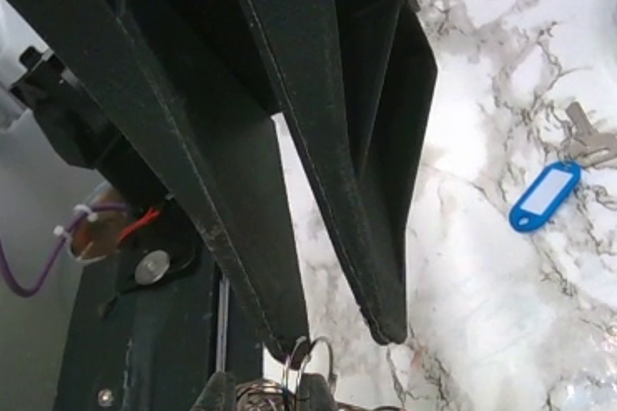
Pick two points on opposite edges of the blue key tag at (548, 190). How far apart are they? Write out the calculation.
Actual span: about 5.0 cm
Endpoints: (516, 230), (572, 162)
Span in pixels = sqrt((572 - 516)^2 + (230 - 162)^2) = 88 px
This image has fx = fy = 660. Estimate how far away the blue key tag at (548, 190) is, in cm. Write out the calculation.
Depth = focal length * actual span / span in pixels = 660 * 5.0 / 88 = 37.5 cm
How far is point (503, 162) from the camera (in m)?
0.384
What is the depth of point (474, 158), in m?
0.397
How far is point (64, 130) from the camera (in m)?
0.426
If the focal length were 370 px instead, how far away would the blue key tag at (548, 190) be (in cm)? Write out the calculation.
Depth = focal length * actual span / span in pixels = 370 * 5.0 / 88 = 21.0 cm
